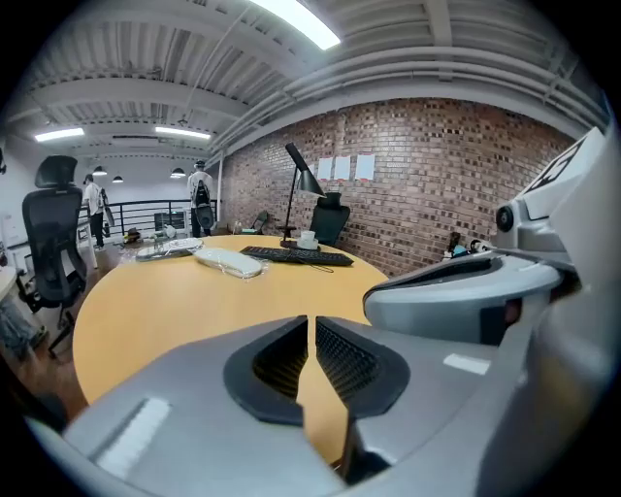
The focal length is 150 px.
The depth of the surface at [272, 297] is 1.1 feet.
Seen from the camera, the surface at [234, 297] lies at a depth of 1.0 feet.
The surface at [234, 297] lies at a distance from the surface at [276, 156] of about 9.2 feet.
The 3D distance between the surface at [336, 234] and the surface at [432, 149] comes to 4.4 feet.
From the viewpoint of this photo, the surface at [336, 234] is 4.6 feet away.
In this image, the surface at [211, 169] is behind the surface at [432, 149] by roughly 11.6 feet.
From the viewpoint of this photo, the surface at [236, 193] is 11.7 feet away.
